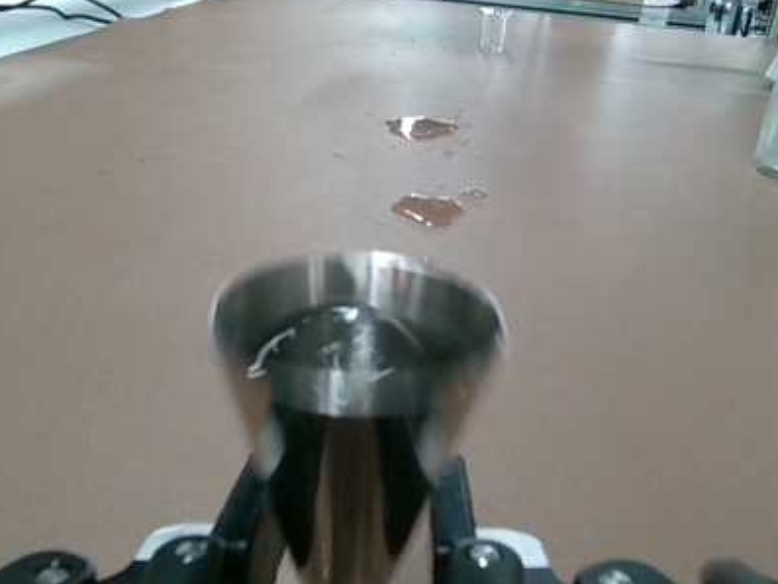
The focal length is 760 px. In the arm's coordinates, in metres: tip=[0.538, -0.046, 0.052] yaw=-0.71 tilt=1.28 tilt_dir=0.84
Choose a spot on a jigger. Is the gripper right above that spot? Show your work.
Jigger: at (359, 353)
Spot straight below the gripper: (354, 520)
Error right in the image: about -0.001 m
Error up in the image: about -0.027 m, ignoring height (the point only appears above the landing spot because of the viewpoint)
Image right, in the arm's axes = (cos(yaw), sin(yaw)) = (cos(-0.71), sin(-0.71)) = (0.758, -0.652)
Image up, in the arm's axes = (-sin(yaw), cos(yaw)) = (0.652, 0.758)
Move = error right * image right + error up * image up = -0.001 * (0.758, -0.652) + (-0.027) * (0.652, 0.758) = (-0.018, -0.020) m
Target = tip + move = (0.538, -0.046) + (-0.018, -0.020) = (0.520, -0.066) m
Length of the move = sqrt((-0.018)^2 + (-0.020)^2) = 0.027 m
Lined up (within 0.02 m)? 0.027 >= 0.02, so no
